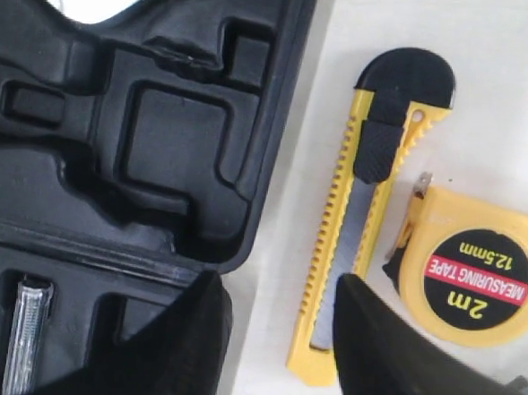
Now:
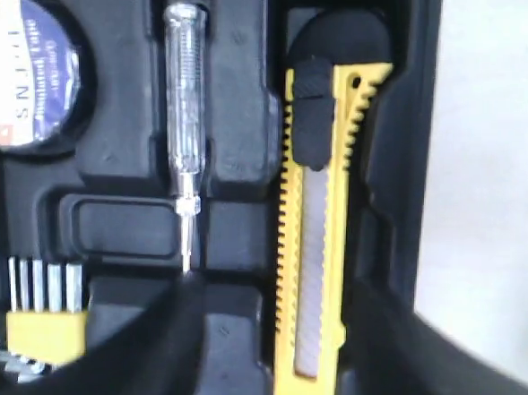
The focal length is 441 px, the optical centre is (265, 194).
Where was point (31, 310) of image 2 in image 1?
out of view
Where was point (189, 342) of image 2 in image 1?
on the gripper
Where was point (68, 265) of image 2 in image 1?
out of view
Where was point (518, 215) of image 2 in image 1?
out of view
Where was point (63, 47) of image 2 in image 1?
out of view
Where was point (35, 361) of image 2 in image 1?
out of view
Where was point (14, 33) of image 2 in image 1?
out of view
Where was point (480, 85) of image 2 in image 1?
[274, 368]
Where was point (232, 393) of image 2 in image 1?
out of view
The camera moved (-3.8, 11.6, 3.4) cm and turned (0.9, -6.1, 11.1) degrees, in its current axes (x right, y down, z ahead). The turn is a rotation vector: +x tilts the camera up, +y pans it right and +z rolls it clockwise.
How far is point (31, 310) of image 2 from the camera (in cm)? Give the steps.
Same point in image 1: out of view, so can't triangulate
Depth ≈ 17.7 cm
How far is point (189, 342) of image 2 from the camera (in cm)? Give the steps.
Same point in image 1: it moves with the camera, so can't triangulate
Depth ≈ 9.5 cm
